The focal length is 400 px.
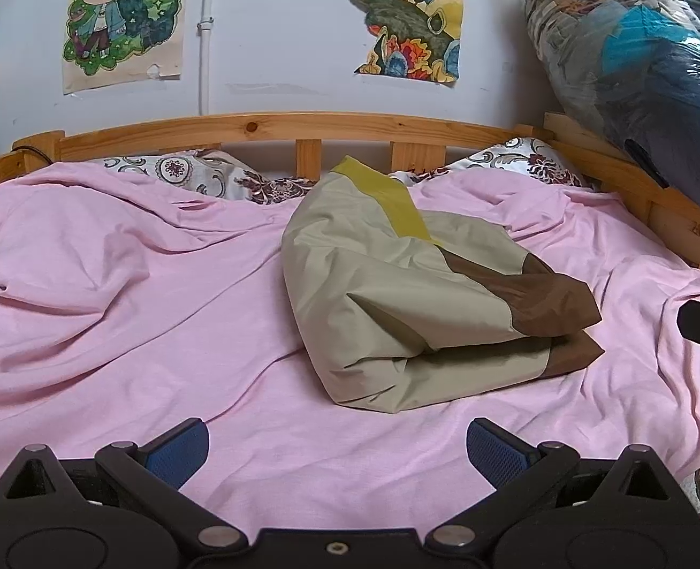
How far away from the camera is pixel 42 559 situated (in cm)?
3.9

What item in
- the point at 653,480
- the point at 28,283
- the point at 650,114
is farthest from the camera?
the point at 650,114

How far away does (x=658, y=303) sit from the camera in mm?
398

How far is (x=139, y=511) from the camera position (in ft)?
0.209

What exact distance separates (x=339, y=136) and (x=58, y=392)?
2.147 ft

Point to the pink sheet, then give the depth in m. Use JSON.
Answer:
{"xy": [119, 304], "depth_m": 0.365}

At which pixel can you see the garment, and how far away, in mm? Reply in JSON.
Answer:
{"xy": [419, 298], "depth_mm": 284}

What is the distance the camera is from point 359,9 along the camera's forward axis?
27.52 inches

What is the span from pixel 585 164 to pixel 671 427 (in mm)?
625

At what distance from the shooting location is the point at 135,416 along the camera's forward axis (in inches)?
10.15

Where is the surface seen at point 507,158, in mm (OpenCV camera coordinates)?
(305, -250, 713)

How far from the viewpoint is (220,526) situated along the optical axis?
59mm

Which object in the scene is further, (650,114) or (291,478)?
(650,114)

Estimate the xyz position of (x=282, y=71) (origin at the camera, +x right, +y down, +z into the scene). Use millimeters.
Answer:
(-131, -433, 723)

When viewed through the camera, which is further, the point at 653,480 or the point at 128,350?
the point at 128,350

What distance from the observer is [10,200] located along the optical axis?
1.134 ft

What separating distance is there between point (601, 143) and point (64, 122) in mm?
1104

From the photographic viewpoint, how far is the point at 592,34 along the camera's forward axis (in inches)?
20.15

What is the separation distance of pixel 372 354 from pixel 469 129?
693mm
